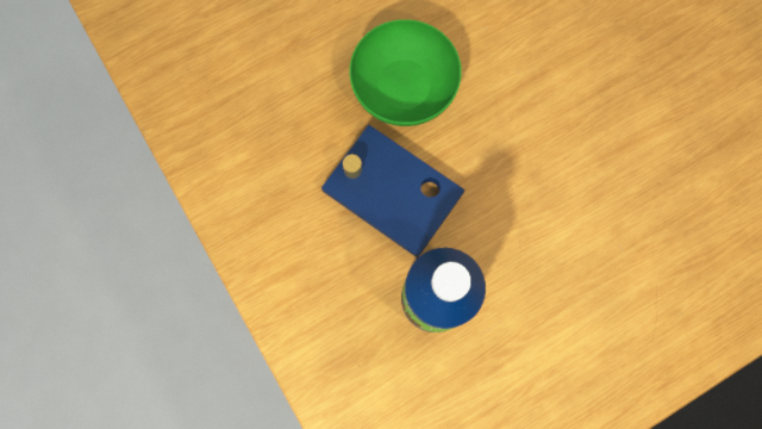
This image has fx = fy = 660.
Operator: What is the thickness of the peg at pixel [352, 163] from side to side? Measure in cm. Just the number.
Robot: 1.9
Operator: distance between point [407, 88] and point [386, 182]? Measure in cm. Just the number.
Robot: 11.4
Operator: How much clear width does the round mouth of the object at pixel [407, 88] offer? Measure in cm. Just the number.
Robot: 11.4
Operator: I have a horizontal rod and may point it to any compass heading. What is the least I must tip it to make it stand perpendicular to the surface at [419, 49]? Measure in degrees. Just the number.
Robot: 54
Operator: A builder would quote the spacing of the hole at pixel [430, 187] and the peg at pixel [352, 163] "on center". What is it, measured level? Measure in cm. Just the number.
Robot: 8.3
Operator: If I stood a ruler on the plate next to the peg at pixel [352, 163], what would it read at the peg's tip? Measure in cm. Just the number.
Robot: 2.4
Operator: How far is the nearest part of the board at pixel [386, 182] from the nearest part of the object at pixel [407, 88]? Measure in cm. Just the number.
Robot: 1.1
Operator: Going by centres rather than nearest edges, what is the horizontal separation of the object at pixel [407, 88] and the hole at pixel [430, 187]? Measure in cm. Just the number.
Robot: 12.3
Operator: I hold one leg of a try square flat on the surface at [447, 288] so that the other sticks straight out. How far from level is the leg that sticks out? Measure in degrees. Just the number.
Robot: 89
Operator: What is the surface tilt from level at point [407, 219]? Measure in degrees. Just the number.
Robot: 0
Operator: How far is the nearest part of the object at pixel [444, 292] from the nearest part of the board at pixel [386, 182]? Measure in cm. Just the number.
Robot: 1.0
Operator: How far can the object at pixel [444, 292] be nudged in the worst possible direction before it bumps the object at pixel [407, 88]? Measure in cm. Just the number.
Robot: 14.1
